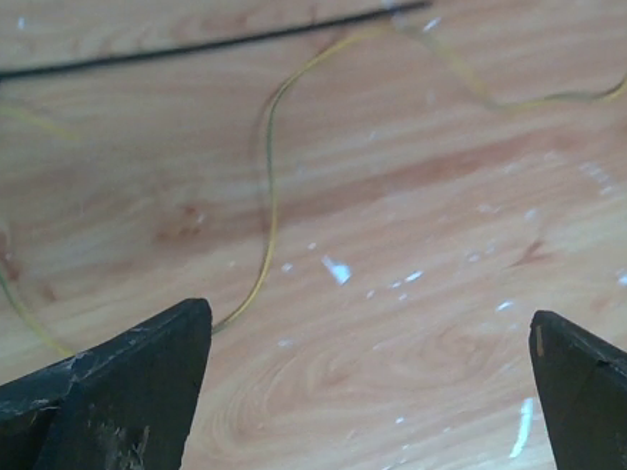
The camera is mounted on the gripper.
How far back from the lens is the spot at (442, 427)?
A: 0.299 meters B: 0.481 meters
A
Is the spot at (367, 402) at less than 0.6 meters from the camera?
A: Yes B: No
A
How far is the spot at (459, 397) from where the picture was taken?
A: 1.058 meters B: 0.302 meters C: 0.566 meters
B
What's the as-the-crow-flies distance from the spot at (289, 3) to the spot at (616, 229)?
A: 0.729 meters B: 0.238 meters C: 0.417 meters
B
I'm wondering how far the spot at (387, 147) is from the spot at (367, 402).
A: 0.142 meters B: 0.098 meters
A
